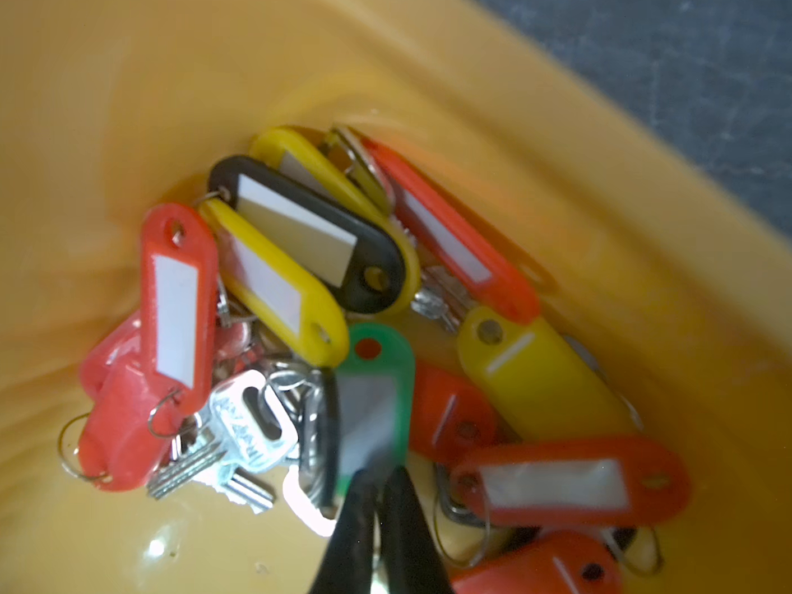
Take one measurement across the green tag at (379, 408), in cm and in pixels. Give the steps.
Actual span ≈ 1.6 cm
Opposite edges: (339, 408), (411, 408)
Span in pixels = 411 − 339 = 72 px
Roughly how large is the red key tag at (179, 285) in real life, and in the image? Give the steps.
Actual span ≈ 4.9 cm
Opposite edges: (178, 409), (180, 204)
Span in pixels = √((180 − 178)² + (409 − 204)²) = 205 px
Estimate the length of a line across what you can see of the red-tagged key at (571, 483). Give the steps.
Actual span ≈ 1.8 cm
Opposite edges: (570, 440), (572, 525)
Span in pixels = √((572 − 570)² + (525 − 440)²) = 85 px
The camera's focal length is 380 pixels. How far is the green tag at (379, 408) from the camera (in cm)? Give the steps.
Distance from the camera = focal length × actual span / span in pixels = 380 × 1.6 / 72 = 8.4 cm
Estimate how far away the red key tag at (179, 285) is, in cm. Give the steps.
Distance from the camera = focal length × actual span / span in pixels = 380 × 4.9 / 205 = 9.1 cm
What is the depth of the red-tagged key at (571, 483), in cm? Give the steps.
Distance from the camera = focal length × actual span / span in pixels = 380 × 1.8 / 85 = 8.0 cm
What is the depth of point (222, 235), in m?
0.084
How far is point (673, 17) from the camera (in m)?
0.083
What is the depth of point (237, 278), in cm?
8.6
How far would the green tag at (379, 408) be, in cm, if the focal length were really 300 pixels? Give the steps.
Distance from the camera = focal length × actual span / span in pixels = 300 × 1.6 / 72 = 6.7 cm
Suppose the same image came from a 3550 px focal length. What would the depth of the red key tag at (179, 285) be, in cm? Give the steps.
Distance from the camera = focal length × actual span / span in pixels = 3550 × 4.9 / 205 = 84.9 cm
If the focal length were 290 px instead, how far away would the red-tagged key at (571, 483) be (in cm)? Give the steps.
Distance from the camera = focal length × actual span / span in pixels = 290 × 1.8 / 85 = 6.1 cm
